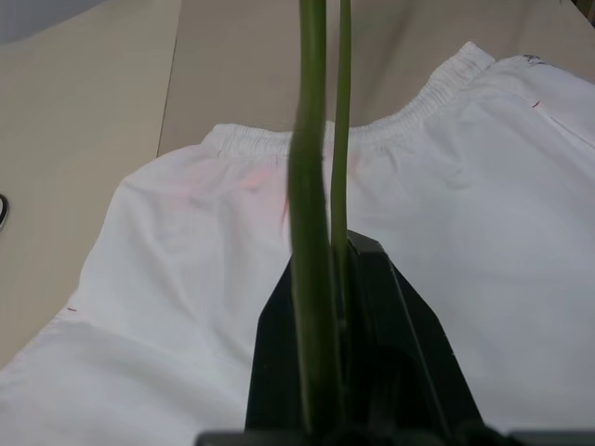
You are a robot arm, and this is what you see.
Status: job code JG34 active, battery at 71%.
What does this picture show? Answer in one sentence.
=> A white garment with a gathered elastic waistband lies on a beige surface beneath a gripper with green fingers.
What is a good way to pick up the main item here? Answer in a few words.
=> Pinch its top edge gently
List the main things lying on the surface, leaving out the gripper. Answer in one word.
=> Garment
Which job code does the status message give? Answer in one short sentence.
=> The job code is JG34.
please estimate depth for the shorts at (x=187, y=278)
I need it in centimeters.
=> 26.9 cm.
